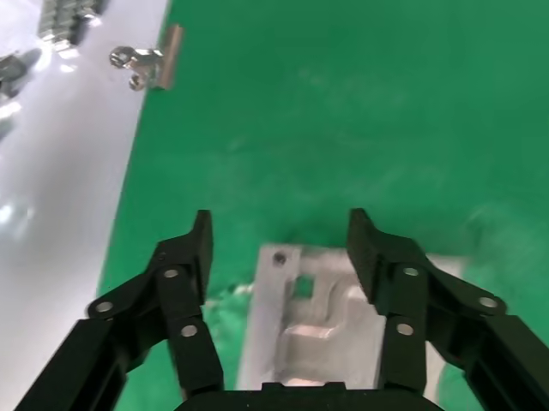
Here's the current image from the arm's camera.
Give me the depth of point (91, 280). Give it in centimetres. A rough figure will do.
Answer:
36 cm or so.
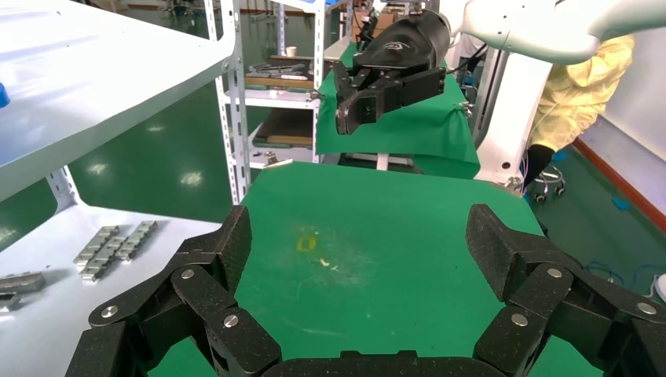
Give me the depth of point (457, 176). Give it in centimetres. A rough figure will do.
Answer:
127 cm or so.
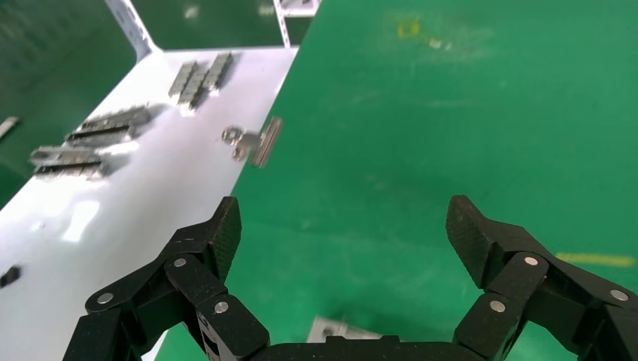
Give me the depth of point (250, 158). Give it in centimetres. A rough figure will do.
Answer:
35 cm or so.
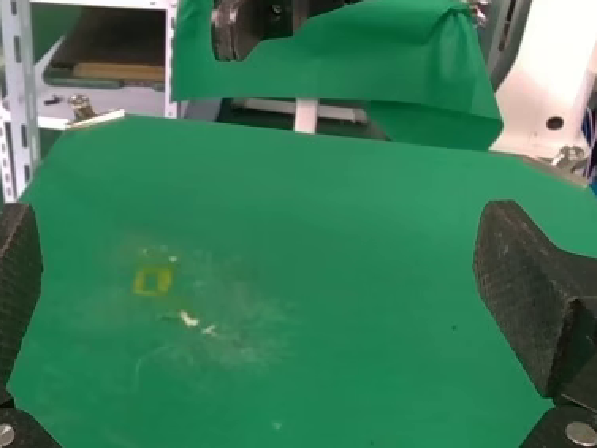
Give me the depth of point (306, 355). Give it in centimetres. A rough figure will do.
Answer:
52 cm or so.
